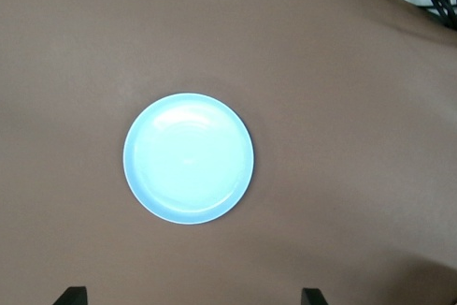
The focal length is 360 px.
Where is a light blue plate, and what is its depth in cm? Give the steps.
Location: (188, 153)
Edges: (142, 112), (234, 204)
Size in the image = sqrt((234 - 142)**2 + (204 - 112)**2) = 130 px
True size ~ 18.4 cm
Depth = focal length * true size / size in the image = 360 * 18.4 / 130 = 51.0 cm
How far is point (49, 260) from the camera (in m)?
0.556
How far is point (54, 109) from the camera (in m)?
0.539
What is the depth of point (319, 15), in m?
0.506
